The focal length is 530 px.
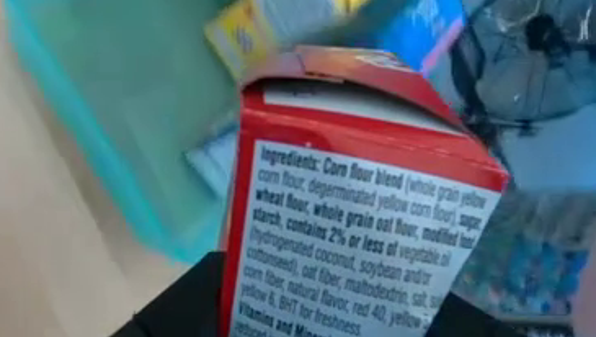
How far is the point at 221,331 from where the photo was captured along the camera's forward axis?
0.08 m

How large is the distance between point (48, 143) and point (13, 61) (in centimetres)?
5.2

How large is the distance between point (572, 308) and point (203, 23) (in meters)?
0.29

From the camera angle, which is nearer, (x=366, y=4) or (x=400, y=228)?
(x=400, y=228)

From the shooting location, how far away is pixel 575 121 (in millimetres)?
2273

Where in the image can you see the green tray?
(115, 156)

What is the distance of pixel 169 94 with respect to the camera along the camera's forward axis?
35.7cm

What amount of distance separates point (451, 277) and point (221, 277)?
1.49 inches

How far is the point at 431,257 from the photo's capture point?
0.239 feet

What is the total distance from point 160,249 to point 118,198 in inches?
1.76

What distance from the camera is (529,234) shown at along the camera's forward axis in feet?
1.16

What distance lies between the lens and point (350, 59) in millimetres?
89

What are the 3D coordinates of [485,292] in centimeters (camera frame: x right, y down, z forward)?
(11.6, 7.7, 33.9)

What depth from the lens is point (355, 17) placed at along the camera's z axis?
0.30m

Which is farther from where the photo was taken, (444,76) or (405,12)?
(444,76)

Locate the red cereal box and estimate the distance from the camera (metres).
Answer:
(360, 249), 0.073 metres

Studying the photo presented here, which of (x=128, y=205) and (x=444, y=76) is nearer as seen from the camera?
(x=128, y=205)

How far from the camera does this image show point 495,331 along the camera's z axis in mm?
73

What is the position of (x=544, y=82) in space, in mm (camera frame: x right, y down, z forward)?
(688, -240, 1560)
